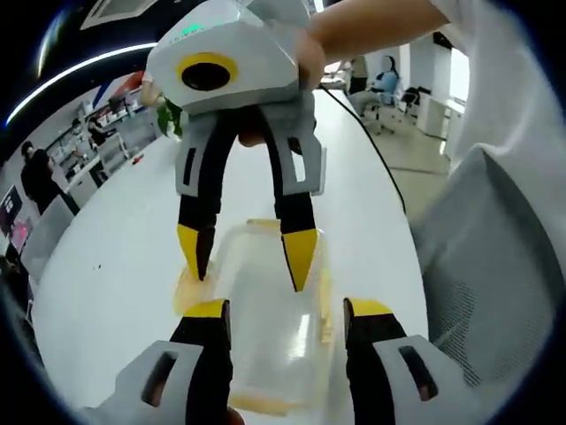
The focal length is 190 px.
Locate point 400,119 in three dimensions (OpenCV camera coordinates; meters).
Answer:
(2.380, -1.981, 3.098)

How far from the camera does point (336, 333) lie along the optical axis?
0.168 metres

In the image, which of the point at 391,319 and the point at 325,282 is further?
the point at 325,282

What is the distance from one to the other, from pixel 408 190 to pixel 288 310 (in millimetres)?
1751

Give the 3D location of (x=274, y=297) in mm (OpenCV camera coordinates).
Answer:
(-16, 100, 207)

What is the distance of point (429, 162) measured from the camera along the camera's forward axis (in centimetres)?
184.5

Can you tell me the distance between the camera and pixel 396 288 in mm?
193

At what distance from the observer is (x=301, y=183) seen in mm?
108

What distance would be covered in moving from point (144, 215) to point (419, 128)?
3956mm

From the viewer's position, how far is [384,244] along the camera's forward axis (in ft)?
0.798

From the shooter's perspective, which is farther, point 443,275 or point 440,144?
point 440,144

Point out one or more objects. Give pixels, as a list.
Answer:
- grey mesh chair (496, 266)
- black cable (378, 151)
- white table (114, 266)
- clear plastic food container (265, 327)

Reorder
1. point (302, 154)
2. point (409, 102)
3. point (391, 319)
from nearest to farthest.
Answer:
point (391, 319)
point (302, 154)
point (409, 102)

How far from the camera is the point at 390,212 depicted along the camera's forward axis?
0.937 ft

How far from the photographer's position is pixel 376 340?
0.183 ft

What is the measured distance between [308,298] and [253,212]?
0.574ft

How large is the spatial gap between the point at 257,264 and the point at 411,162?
7.630 ft

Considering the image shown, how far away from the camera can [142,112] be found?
6.705 ft
